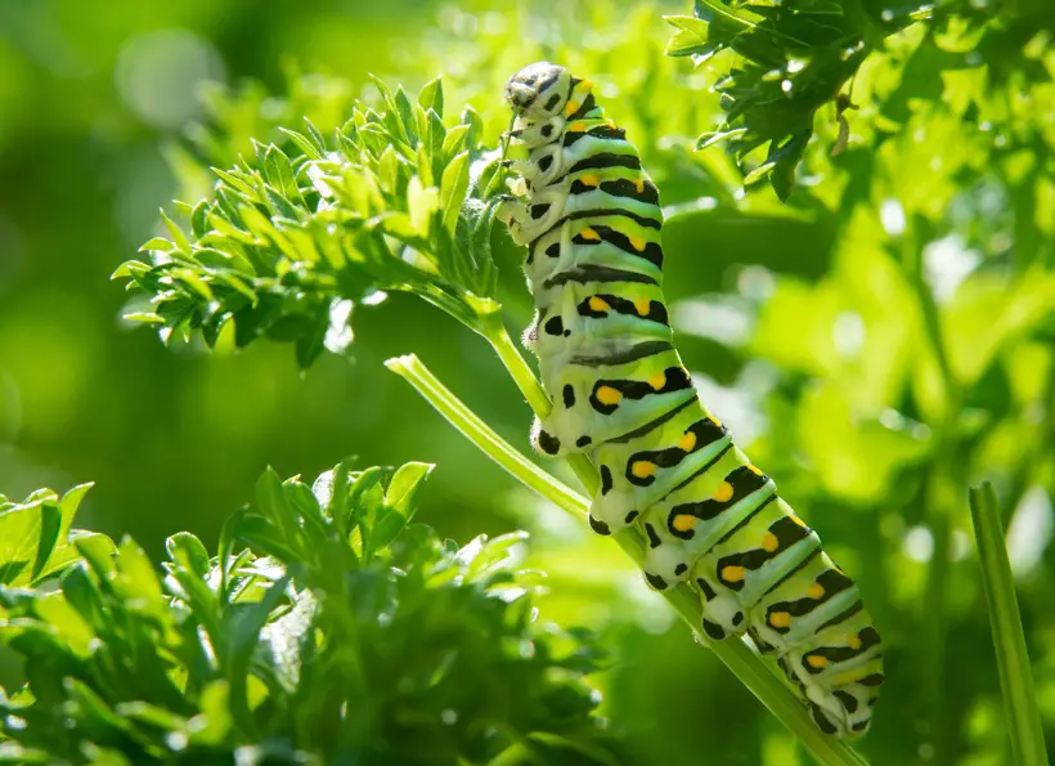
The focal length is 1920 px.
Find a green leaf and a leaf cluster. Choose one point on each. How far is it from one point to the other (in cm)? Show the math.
Green leaf: at (400, 501), depth ≈ 11.6 cm
Leaf cluster: at (328, 232), depth ≈ 11.5 cm
Offset in the image plane ≈ 1.7 cm
Depth offset = 11.6 - 11.5 = 0.1 cm
Straight-line distance = sqrt(offset in the image plane^2 + depth offset^2) = sqrt(1.7^2 + 0.1^2) = 1.7 cm
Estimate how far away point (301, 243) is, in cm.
11.5
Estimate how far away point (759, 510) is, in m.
0.124
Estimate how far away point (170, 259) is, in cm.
11.8
